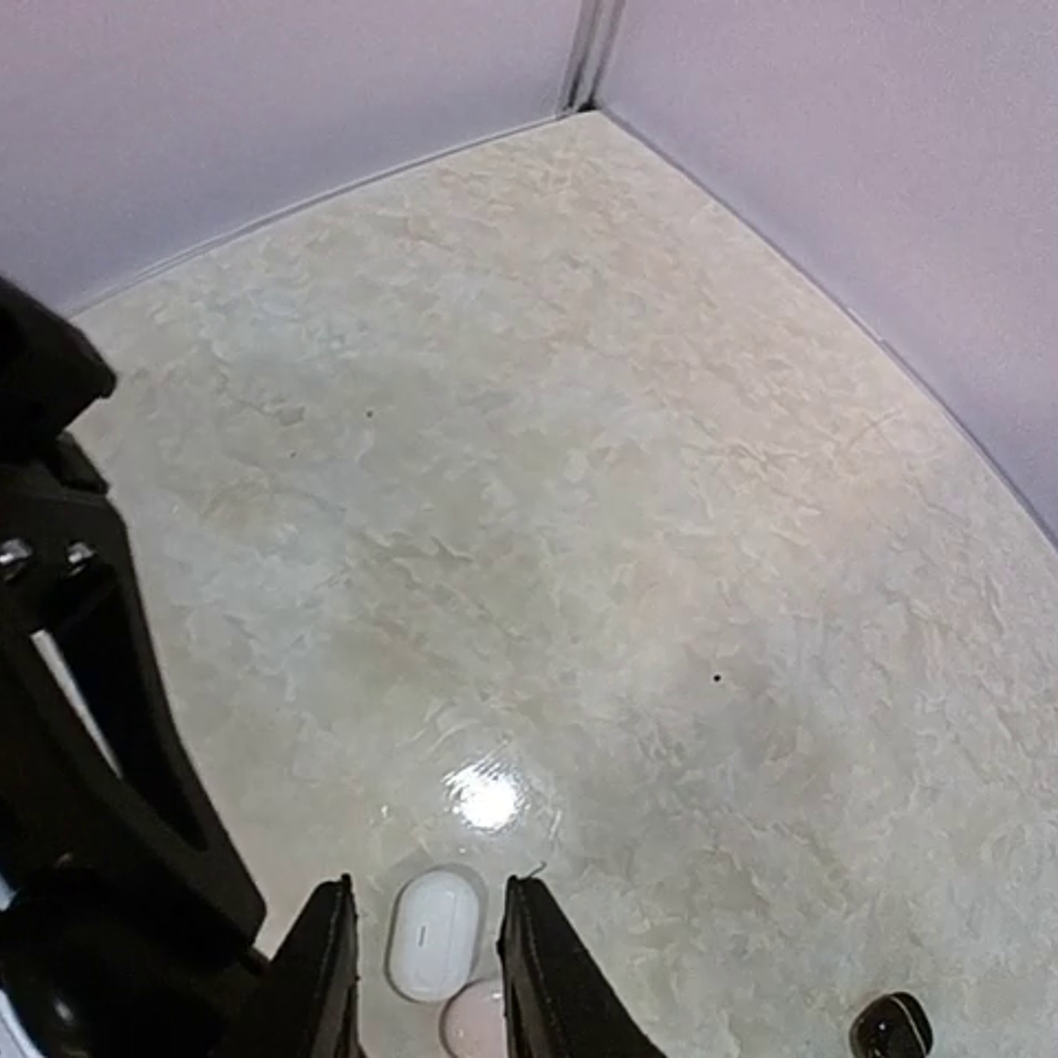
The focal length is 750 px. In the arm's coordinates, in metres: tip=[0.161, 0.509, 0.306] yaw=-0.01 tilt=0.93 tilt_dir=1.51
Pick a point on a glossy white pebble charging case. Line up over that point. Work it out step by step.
Glossy white pebble charging case: pixel (439, 904)
Where the gripper would land: (393, 902)
Gap right in the picture ≈ 0.022 m
Gap up in the picture ≈ -0.002 m
Picture right, in the arm's axes = (cos(yaw), sin(yaw)) = (cos(-0.01), sin(-0.01)) = (1.000, -0.010)
Picture up, in the arm's axes = (-sin(yaw), cos(yaw)) = (0.010, 1.000)
Move = gap right × picture right + gap up × picture up = 0.022 × (1.000, -0.010) + (-0.002) × (0.010, 1.000) = (0.022, -0.002) m
Goal = tip + move = (0.161, 0.509) + (0.022, -0.002) = (0.183, 0.507) m
Distance to move = √(0.022² + (-0.002)²) = 0.022 m
Already lined up (within 0.02 m)? 0.022 ≥ 0.02, so no
